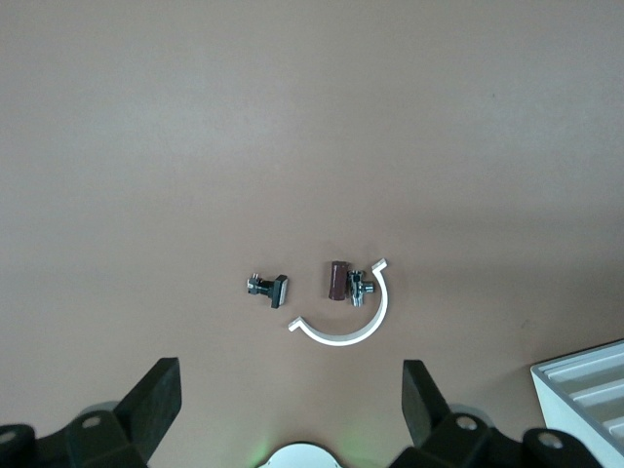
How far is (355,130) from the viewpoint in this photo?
0.59 metres

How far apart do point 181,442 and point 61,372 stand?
0.26m

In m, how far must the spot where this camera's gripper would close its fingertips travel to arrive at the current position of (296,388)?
0.56

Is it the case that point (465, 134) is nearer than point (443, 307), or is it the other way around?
point (465, 134)

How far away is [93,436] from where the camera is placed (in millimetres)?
102

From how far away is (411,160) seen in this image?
596 mm

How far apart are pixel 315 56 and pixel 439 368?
56.0cm

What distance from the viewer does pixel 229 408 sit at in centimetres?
69.6

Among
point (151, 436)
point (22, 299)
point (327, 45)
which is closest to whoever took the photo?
point (151, 436)

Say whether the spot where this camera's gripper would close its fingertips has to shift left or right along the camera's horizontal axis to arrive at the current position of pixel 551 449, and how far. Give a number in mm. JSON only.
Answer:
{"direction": "right", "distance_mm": 69}

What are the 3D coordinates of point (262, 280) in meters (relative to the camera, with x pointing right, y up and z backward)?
(-0.089, -0.071, -0.640)

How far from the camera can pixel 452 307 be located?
643 millimetres

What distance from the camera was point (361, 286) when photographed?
2.039 feet

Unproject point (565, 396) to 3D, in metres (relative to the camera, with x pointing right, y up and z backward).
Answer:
(0.381, -0.240, -0.568)

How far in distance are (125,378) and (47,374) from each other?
147 mm

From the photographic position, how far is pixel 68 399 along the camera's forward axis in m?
0.70

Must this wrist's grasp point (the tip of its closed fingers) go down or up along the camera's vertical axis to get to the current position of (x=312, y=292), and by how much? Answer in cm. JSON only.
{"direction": "down", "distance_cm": 3.0}

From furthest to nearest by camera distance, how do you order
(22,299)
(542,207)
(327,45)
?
(22,299), (542,207), (327,45)

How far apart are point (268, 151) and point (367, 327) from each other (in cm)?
33.5

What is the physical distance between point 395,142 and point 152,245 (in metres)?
0.43

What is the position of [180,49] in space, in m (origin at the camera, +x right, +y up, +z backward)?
(-0.205, 0.289, -0.574)

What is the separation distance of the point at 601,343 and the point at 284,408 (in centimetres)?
56.8

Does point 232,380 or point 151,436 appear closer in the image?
point 151,436

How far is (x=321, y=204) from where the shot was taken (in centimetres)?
61.6

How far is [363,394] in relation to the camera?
0.68m

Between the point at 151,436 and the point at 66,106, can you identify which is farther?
the point at 66,106

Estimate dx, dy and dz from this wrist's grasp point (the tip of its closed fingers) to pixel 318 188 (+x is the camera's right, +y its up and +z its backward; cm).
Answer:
(1.6, 14.2, -44.6)
